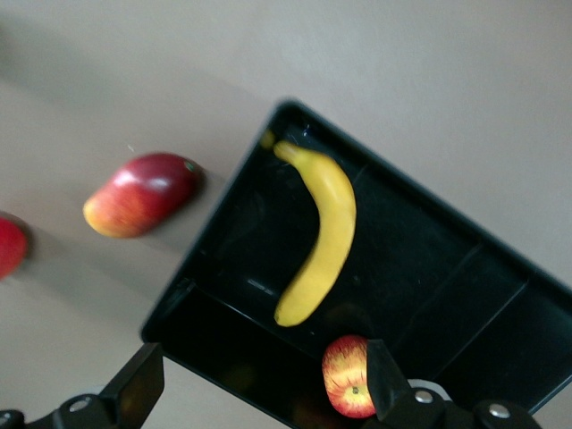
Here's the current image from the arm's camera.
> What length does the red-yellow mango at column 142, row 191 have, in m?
0.115 meters
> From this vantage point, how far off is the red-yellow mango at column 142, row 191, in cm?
30.9 centimeters
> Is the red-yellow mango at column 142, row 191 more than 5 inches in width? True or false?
false
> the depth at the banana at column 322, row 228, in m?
0.324 meters
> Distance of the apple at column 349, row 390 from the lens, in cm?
34.3 centimeters
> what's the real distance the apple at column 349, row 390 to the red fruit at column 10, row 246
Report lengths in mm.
377 millimeters
